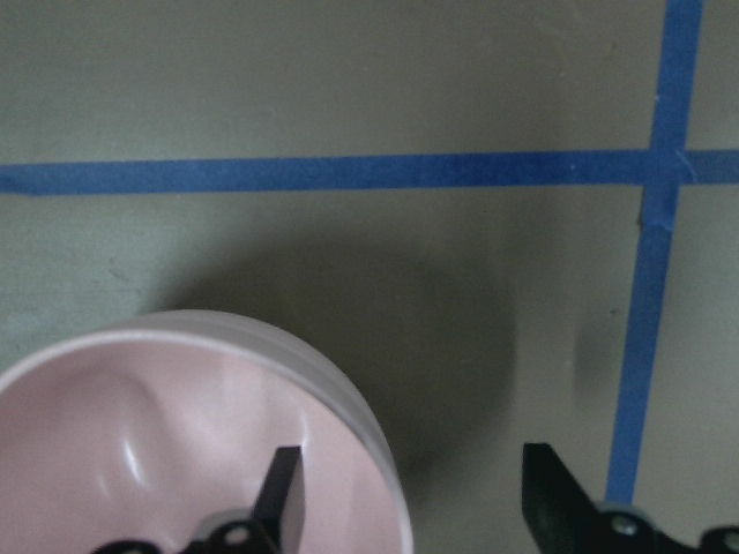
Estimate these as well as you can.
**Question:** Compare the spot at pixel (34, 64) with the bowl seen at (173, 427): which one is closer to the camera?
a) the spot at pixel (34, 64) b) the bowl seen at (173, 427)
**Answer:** a) the spot at pixel (34, 64)

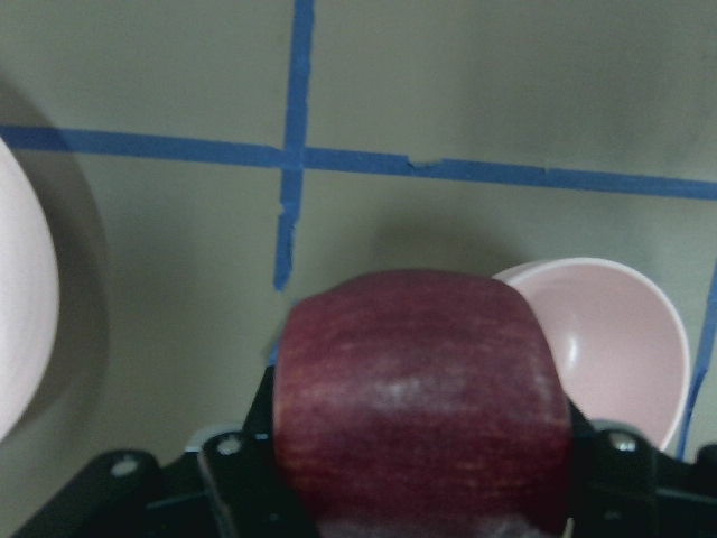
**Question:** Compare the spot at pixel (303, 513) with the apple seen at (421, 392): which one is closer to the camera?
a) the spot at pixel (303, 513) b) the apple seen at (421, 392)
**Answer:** a) the spot at pixel (303, 513)

